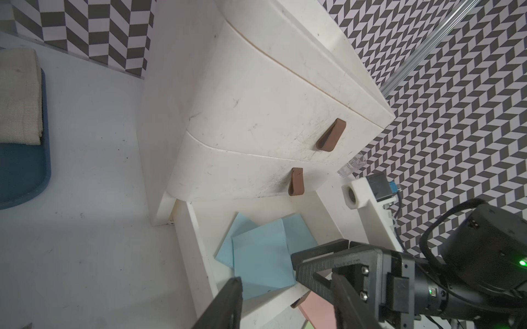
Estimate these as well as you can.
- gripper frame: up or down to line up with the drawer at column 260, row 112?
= up
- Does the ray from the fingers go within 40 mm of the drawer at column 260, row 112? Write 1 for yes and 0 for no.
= 0
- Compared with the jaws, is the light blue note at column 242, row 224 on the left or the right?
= left
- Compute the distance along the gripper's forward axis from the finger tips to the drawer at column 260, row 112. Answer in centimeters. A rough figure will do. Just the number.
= 9
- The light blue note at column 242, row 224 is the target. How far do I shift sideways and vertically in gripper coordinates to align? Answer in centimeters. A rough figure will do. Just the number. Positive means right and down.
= (-6, 12)
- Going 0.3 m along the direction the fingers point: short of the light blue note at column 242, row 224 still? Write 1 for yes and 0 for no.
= 0
